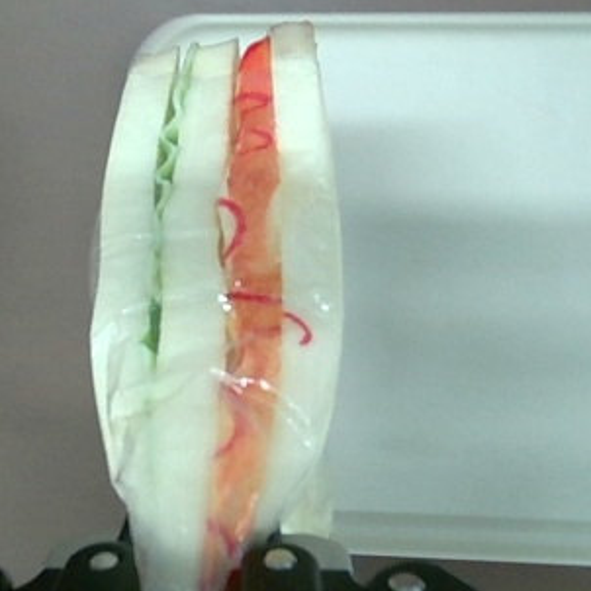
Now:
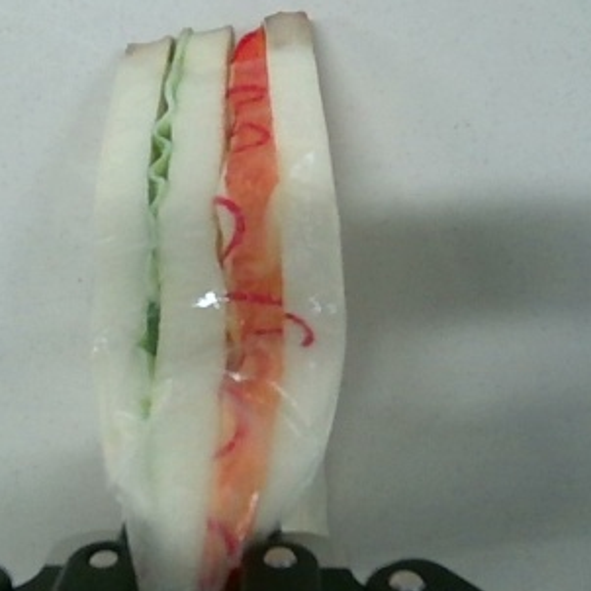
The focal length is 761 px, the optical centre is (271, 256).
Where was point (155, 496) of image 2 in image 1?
moved
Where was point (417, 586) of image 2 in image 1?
on the gripper
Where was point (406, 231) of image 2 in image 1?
out of view
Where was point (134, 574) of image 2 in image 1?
on the gripper
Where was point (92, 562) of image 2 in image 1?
on the gripper
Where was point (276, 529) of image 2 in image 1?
on the gripper
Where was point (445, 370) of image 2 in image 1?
out of view
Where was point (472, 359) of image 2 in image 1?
out of view
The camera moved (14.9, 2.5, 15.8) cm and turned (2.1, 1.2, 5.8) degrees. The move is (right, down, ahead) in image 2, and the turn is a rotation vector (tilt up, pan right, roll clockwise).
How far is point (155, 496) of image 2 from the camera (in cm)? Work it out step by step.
Same point in image 1: it moved, so can't triangulate
Estimated depth ≈ 12.8 cm
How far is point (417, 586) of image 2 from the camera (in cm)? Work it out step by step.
Same point in image 1: it moves with the camera, so can't triangulate
Estimated depth ≈ 10.8 cm
